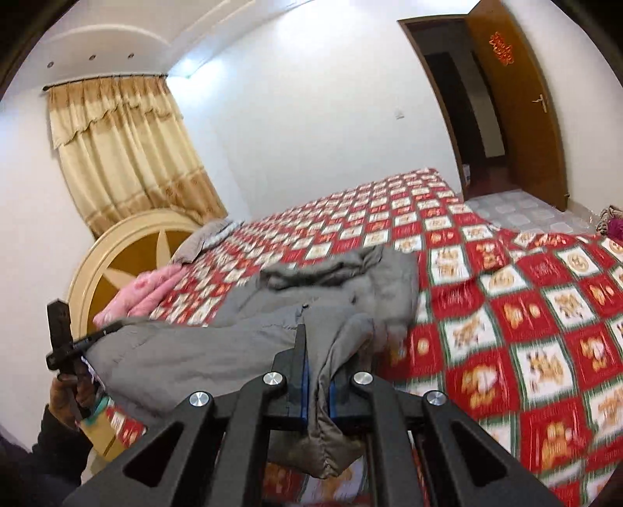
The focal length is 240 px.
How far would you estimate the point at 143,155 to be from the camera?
4.856 ft

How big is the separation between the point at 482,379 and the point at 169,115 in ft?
9.244

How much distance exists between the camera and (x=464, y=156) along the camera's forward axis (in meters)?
2.981

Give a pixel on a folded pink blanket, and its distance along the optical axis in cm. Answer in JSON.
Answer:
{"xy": [144, 292], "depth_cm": 98.9}

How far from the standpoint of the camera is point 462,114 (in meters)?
2.626

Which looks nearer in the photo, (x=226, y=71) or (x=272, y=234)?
(x=272, y=234)

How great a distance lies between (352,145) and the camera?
2165 mm

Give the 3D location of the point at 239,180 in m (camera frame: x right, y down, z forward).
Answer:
(-0.907, -1.062, 2.665)

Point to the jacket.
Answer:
[218, 351]

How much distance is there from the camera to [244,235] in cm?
154.3

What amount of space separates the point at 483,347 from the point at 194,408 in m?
0.324

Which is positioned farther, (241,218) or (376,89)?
(241,218)

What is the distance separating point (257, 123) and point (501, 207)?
2.686 meters

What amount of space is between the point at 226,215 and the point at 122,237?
3.947 ft

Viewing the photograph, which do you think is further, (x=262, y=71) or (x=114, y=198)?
(x=262, y=71)

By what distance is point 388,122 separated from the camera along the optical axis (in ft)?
6.412

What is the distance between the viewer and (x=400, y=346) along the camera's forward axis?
1.071ft

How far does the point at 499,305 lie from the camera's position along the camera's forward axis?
28.2 centimetres

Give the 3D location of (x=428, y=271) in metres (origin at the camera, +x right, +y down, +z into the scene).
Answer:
(0.233, 0.007, 0.453)
